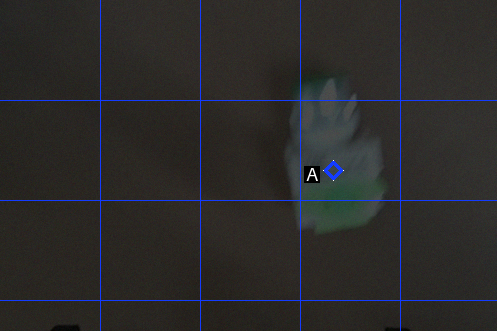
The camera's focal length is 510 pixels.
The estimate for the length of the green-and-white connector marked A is 6.3 cm.
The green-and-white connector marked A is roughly 4.0 cm across.
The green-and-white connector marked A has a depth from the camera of 20.9 cm.
